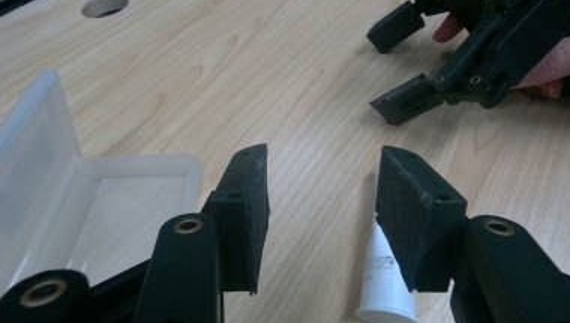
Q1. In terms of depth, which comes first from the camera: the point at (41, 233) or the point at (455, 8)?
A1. the point at (41, 233)

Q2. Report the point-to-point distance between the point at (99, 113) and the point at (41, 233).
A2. 11.2 centimeters

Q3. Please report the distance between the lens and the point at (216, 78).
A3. 26.8 centimeters

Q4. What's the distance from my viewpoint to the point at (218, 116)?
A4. 24.3 centimeters

